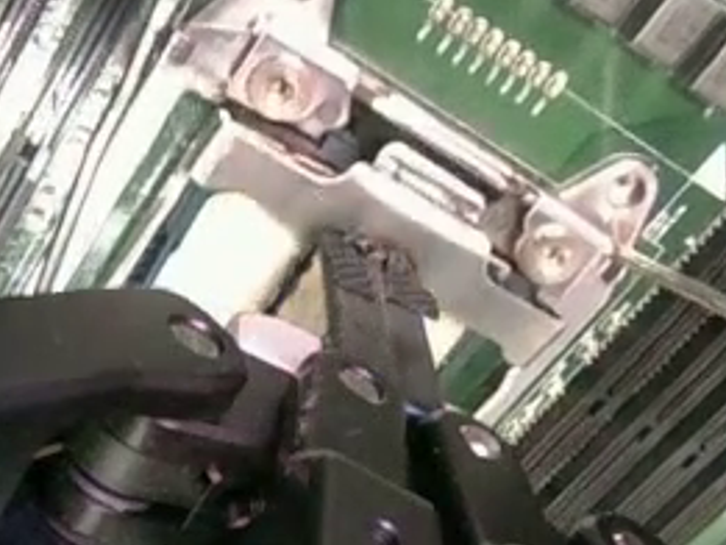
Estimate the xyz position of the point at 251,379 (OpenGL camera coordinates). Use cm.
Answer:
(-1.2, -1.2, -12.1)

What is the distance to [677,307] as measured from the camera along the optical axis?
167 millimetres

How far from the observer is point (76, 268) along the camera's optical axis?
0.531ft

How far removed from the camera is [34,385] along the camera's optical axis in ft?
0.29

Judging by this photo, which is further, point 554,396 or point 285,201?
point 554,396

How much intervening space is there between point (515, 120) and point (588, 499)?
0.230 ft

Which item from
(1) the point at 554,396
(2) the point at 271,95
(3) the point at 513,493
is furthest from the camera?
(1) the point at 554,396

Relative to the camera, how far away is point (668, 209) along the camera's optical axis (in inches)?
6.55

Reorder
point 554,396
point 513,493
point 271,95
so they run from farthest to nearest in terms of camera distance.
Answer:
point 554,396, point 271,95, point 513,493

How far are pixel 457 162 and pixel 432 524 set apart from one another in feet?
0.22

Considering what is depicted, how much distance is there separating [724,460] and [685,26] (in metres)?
0.08

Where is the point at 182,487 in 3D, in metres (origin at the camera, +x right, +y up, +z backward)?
(-0.018, -0.021, -0.108)

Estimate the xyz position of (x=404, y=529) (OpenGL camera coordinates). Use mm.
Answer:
(3, -22, -93)

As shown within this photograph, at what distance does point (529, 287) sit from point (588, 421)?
0.03 meters

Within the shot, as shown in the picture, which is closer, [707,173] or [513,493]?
[513,493]

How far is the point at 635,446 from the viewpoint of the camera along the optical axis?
18.4 centimetres

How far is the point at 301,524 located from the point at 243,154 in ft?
0.24

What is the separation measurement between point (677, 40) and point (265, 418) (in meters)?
0.07

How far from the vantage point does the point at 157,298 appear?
114mm

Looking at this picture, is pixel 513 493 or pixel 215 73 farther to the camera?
pixel 215 73

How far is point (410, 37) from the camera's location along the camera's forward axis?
0.15 m

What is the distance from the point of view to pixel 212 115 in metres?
0.15

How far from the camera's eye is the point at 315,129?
0.507 ft
